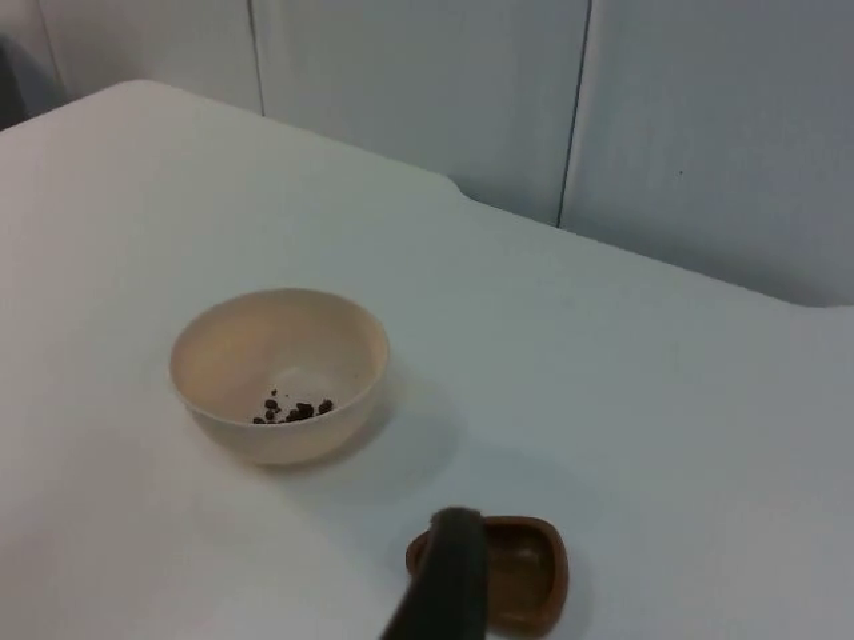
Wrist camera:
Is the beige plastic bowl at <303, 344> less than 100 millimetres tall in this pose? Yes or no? Yes.
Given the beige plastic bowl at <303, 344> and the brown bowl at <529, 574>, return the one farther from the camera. The beige plastic bowl.
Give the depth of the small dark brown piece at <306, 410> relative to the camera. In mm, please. About 597 millimetres.
